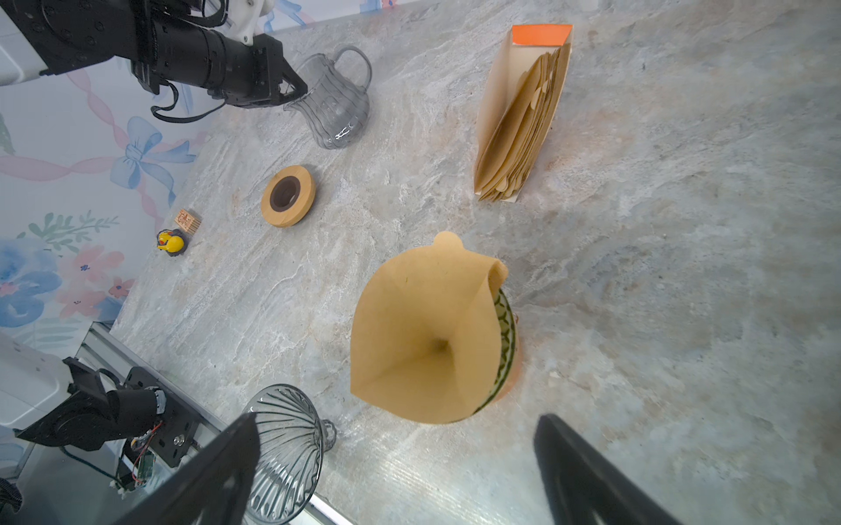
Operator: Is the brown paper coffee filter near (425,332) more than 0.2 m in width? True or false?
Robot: false
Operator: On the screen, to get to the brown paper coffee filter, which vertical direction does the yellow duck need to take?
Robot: down
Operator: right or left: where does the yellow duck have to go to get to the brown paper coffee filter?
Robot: right
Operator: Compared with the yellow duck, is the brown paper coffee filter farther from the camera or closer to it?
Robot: closer
